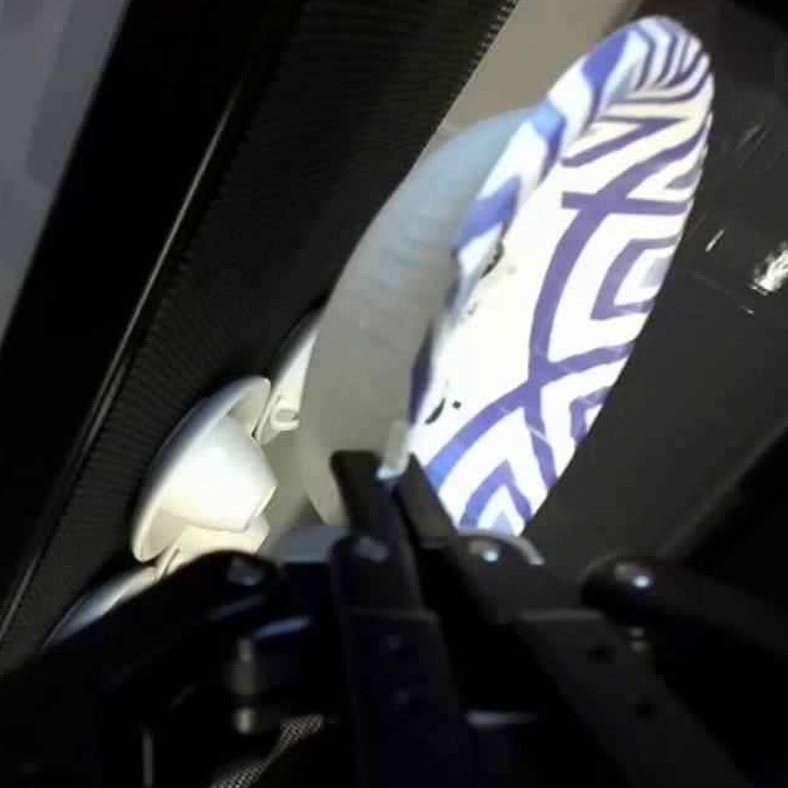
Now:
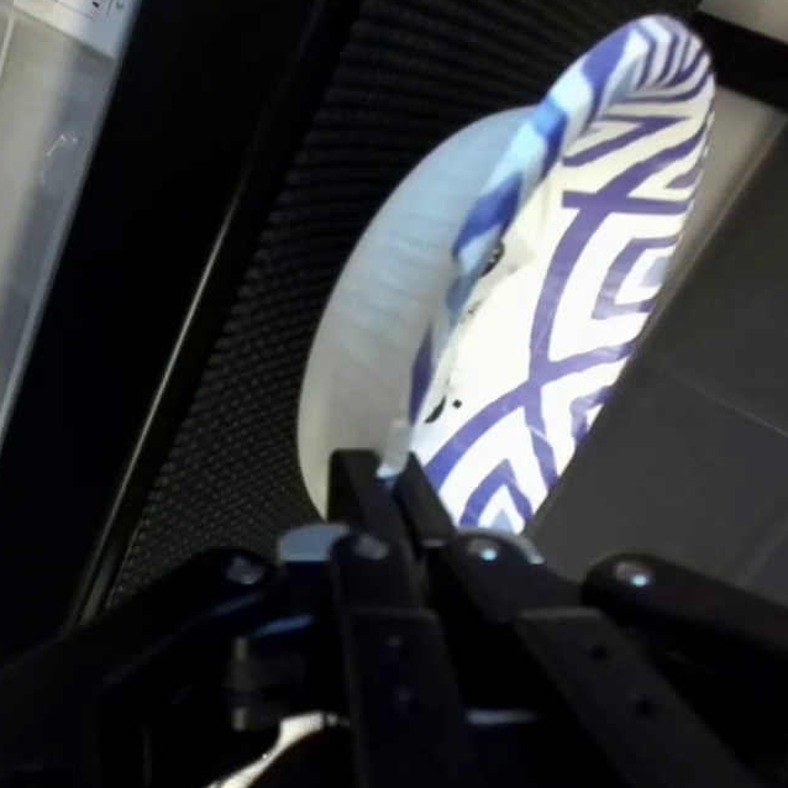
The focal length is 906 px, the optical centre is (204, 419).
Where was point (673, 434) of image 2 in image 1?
hidden
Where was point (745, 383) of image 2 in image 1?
hidden
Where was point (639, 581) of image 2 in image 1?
on the gripper
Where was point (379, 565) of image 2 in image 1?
on the gripper
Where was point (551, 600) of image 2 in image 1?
on the gripper
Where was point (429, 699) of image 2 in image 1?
on the gripper
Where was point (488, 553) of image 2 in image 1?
on the gripper
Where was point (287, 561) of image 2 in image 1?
on the gripper
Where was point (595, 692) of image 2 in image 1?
on the gripper
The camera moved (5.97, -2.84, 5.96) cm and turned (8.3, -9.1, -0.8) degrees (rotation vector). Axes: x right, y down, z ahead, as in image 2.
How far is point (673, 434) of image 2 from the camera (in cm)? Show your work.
Match in image 1: hidden, so can't triangulate
Depth by eye ≈ 48.3 cm
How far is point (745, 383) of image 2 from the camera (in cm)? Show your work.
Match in image 1: hidden, so can't triangulate
Depth by eye ≈ 45.9 cm
